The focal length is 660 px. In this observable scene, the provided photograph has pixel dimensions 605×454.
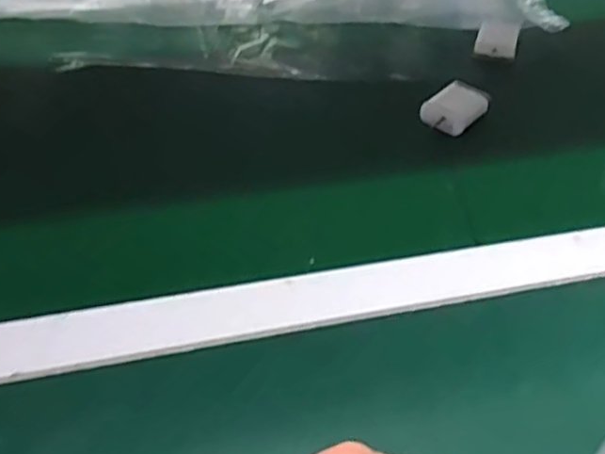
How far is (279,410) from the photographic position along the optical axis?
1.360 feet

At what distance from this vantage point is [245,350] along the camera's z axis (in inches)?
17.16

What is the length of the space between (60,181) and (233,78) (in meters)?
0.222

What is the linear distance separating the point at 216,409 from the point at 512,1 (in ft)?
1.649

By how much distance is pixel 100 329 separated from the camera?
0.465 meters

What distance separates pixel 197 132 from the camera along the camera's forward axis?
84.4cm

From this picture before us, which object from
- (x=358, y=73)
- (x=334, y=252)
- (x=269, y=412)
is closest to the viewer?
(x=269, y=412)

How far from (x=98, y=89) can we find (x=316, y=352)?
48.3cm

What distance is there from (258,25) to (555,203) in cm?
38.0

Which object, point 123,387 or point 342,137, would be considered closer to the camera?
point 123,387

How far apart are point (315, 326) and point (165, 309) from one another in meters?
0.096

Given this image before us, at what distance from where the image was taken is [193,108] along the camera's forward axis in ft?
2.699

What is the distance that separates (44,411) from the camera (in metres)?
0.428

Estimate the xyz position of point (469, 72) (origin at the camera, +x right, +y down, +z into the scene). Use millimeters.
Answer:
(194, -179, 746)

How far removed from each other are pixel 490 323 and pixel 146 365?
0.209 m

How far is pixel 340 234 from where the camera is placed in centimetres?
53.4

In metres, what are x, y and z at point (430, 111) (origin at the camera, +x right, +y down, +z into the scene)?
(0.112, -0.100, 0.569)

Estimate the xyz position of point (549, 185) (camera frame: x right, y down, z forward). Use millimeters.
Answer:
(221, -36, 567)

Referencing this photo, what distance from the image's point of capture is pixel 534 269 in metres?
0.448

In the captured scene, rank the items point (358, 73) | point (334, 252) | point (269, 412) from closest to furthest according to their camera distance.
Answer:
point (269, 412) < point (334, 252) < point (358, 73)

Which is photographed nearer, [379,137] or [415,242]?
[415,242]

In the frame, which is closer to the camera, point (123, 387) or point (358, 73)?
point (123, 387)

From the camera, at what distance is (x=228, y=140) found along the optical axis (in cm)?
84.9
